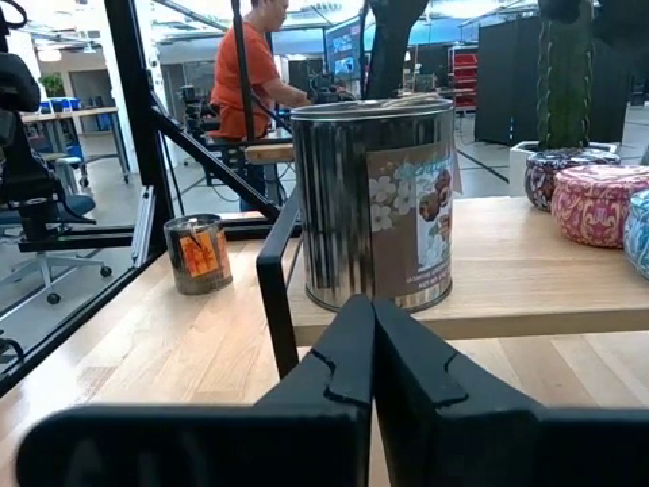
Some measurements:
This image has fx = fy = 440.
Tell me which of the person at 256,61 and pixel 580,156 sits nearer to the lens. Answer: Pixel 580,156
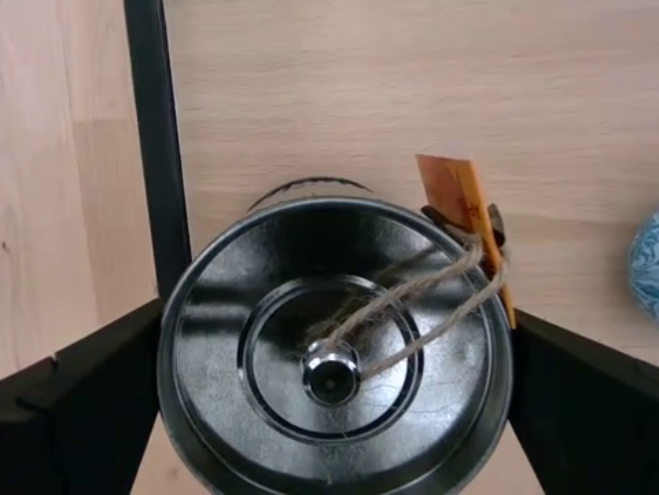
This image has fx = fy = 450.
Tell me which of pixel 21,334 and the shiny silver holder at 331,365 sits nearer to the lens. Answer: The shiny silver holder at 331,365
